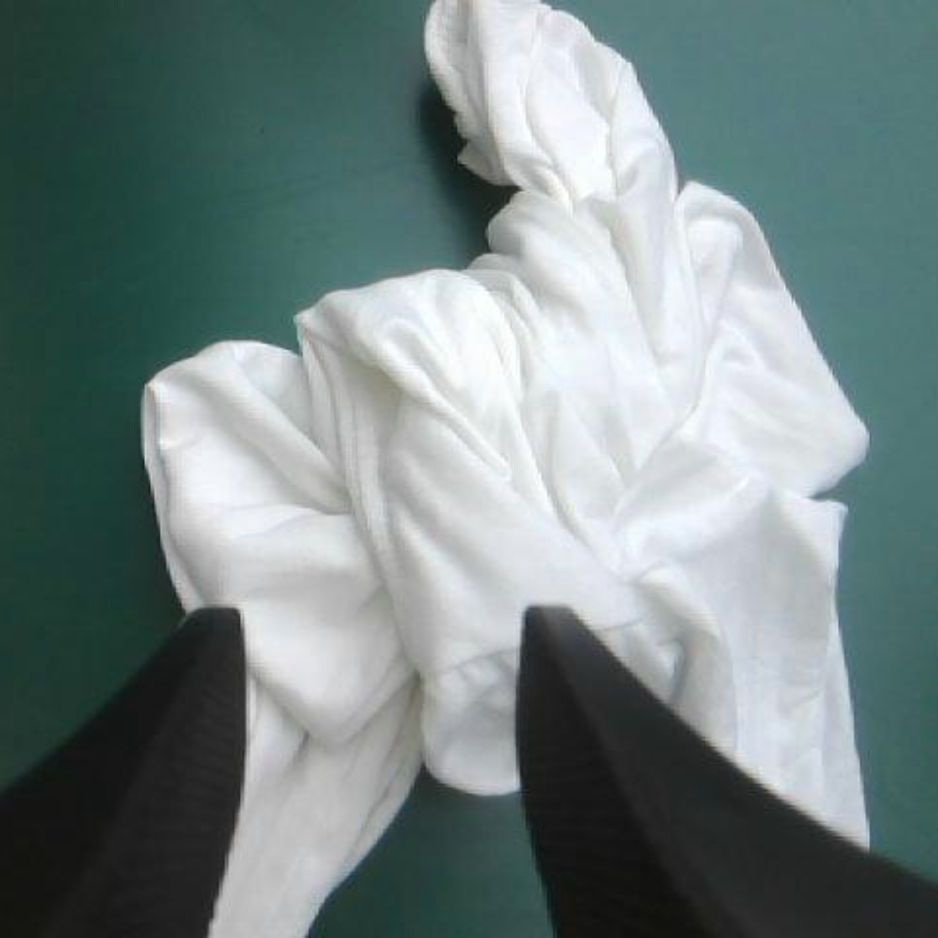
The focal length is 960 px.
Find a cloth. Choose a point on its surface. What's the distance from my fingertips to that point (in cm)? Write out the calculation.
Where the fingertips would meet: pixel (393, 674), depth ≈ 12.0 cm
Cloth: pixel (598, 421), depth ≈ 28.8 cm
Forward = object depth − fingertip depth = 28.8 − 12.0 = 16.8 cm
Right of the fingertips ≈ 6.3 cm
Down from the fingertips ≈ -3.2 cm
Straight-line distance = √(forward² + right² + down²) = √(16.8² + 6.3² + (-3.2)²) = 18.2 cm
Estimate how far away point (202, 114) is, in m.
0.356
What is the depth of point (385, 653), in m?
0.261
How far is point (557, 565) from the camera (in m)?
0.262
